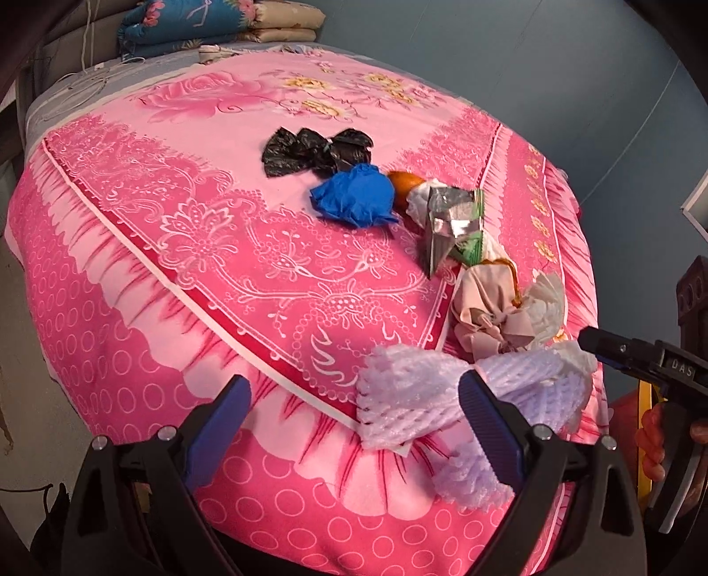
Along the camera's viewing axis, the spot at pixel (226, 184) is 22.2 centimetres out.
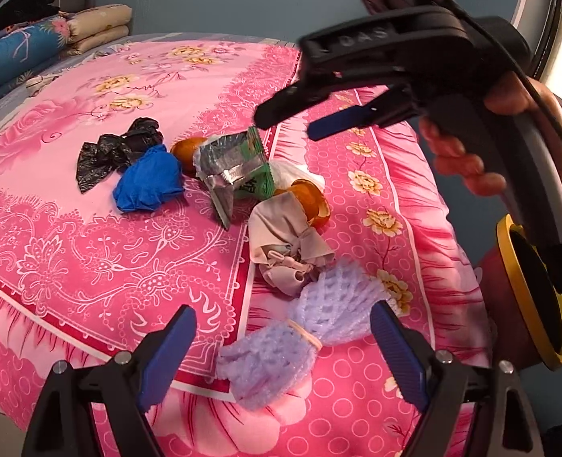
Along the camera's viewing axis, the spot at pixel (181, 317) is 9.9 centimetres out.
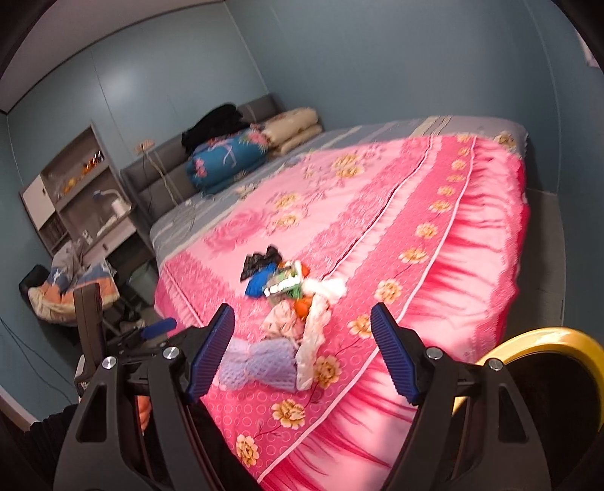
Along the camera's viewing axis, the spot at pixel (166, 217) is 171.1 centimetres out.
